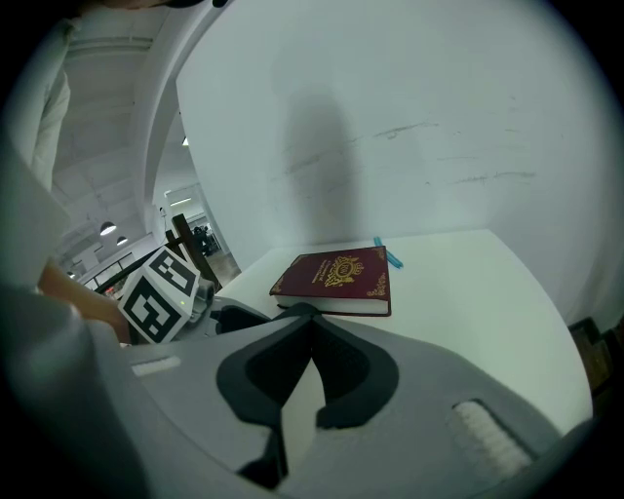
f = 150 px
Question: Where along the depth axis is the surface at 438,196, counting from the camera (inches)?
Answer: approximately 11.7 inches

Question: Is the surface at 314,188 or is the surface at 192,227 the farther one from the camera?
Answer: the surface at 192,227

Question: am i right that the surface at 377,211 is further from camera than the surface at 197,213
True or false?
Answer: false

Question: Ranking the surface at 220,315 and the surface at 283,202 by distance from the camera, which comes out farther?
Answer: the surface at 283,202

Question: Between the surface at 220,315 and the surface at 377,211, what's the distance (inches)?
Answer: approximately 16.9 inches

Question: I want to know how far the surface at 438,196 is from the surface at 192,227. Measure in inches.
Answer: approximately 240.2 inches

